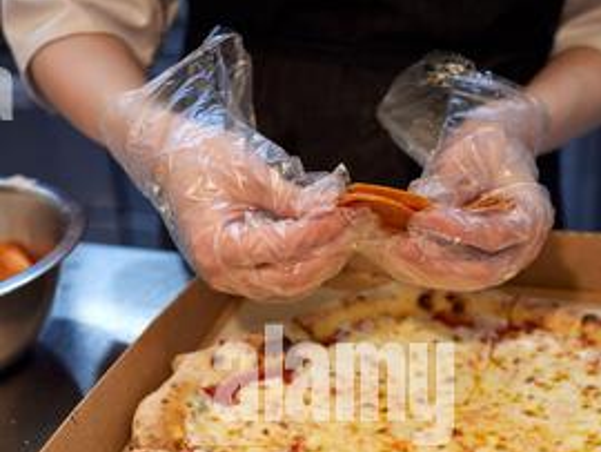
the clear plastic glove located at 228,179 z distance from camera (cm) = 96.9
